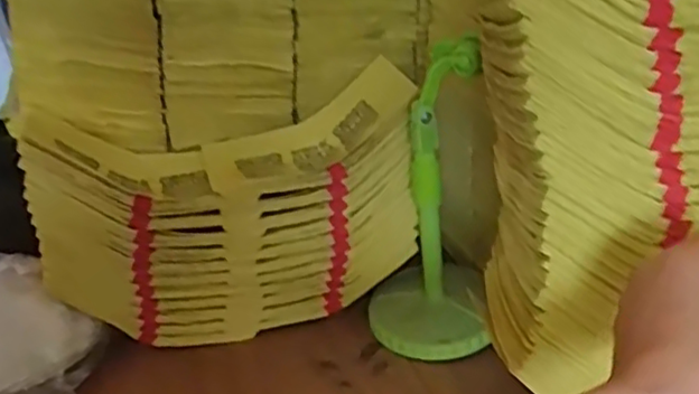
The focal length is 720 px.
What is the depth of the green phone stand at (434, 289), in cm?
60.9
